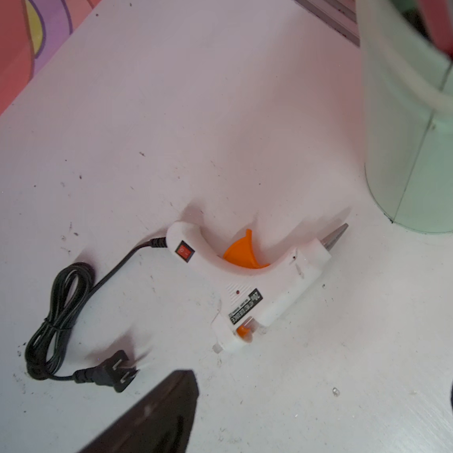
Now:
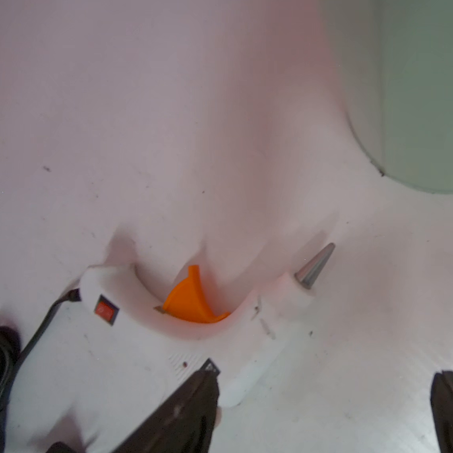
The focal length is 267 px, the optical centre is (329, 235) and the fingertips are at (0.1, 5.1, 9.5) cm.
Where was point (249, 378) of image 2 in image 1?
[282, 305]
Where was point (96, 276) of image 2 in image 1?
[180, 227]
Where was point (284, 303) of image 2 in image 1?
[312, 256]
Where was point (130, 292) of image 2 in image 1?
[201, 243]
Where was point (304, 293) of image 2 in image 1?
[326, 251]
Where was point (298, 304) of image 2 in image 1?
[321, 258]
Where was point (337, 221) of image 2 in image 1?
[349, 213]
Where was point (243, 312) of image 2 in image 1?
[284, 260]
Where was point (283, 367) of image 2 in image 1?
[301, 307]
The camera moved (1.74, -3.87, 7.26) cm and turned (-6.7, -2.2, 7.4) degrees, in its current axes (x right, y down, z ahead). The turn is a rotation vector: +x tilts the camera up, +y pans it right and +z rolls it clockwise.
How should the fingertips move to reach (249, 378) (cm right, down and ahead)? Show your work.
Same point in image 1: (282, 305)
Lens distortion: small
Without the rotation = (282, 305) rotated by (6.7, 2.2, -7.4) degrees = (301, 277)
Disparity in y = 277 - 378 = -101 px
Pixels from centre = 277 - 235 = 42 px
Depth = (focal length * move down - pixels from centre * move ahead) / disparity = (267 * (-3.87) - 42 * 7.26) / (-101) = (-1033.29 - 304.92) / (-101) = -1338.21 / (-101) = 13.2 cm
Right of the camera ≈ -4.0 cm
Down from the camera ≈ 6.6 cm
Offset = (right, down, depth) - fingertips = (-4.0, 6.6, 13.2) - (0.1, 5.1, 9.5) = (-4.1, 1.5, 3.7) cm
Would closing now pinch that exact spot? no
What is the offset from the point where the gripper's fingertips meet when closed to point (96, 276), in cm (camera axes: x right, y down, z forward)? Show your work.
Same point in image 1: (180, 227)
Lens distortion: small
Without the rotation = (180, 227) rotated by (6.7, 2.2, -7.4) degrees = (191, 215)
Disparity in x = 191 - 96 = 95 px
Pixels from centre = 191 - 329 = -138 px
Depth = (focal length * move right - pixels from centre * move ahead) / disparity = (267 * 1.74 - (-138) * 7.26) / 95 = (464.58 - (-1001.88)) / 95 = 1466.46 / 95 = 15.4 cm
Right of the camera ≈ -13.4 cm
Down from the camera ≈ 2.2 cm
Offset = (right, down, depth) - fingertips = (-13.4, 2.2, 15.4) - (0.1, 5.1, 9.5) = (-13.5, -2.9, 5.9) cm
Would closing now pinch that exact spot? no
